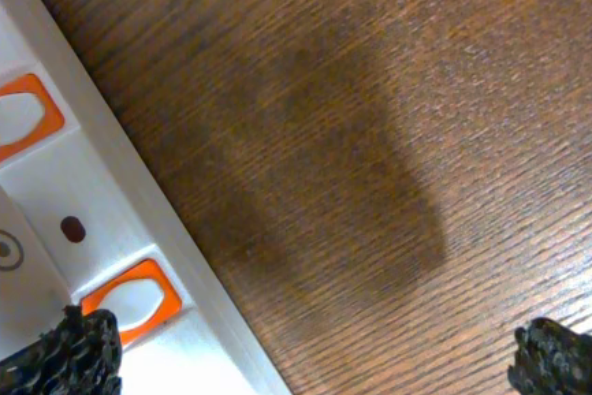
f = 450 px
### hmm, the orange-red switch seen at (x=140, y=295)... left of my hand or right?
Left

### What's the forward offset of the orange-red switch seen at (x=140, y=295) from the fingertips along the tool axis?
~16 mm

